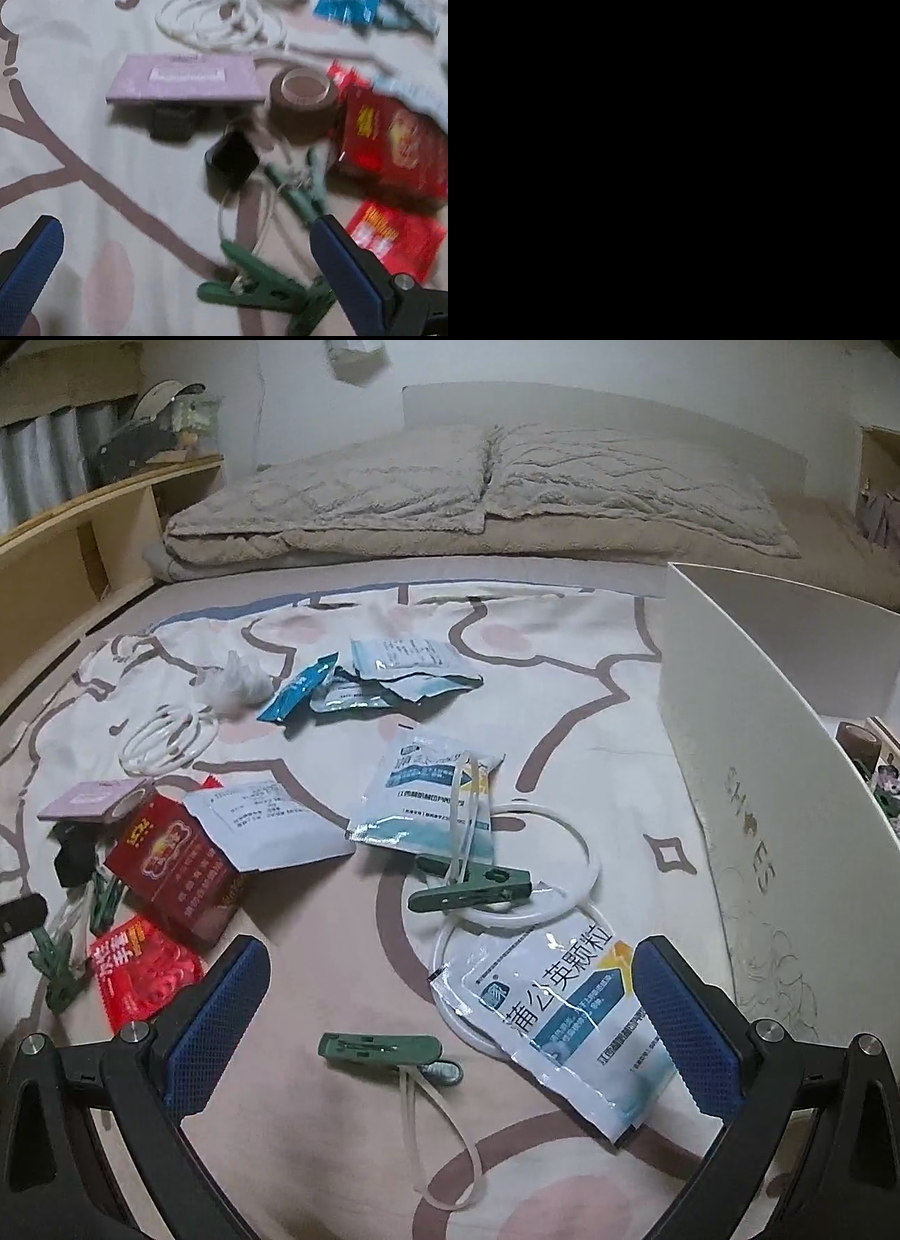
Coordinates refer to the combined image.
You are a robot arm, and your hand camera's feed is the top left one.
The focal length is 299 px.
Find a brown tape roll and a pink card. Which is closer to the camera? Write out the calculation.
Brown tape roll: pixel (304, 102), depth ≈ 15.8 cm
Pink card: pixel (185, 86), depth ≈ 17.9 cm
Compare the depths: 15.8 < 17.9
Closer to the camera: brown tape roll
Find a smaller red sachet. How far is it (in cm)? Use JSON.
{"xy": [398, 238], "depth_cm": 12.8}
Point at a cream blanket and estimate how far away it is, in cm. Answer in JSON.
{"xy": [52, 44], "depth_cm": 23.5}
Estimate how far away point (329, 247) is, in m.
0.091
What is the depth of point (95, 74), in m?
0.216
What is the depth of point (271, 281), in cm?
11.9
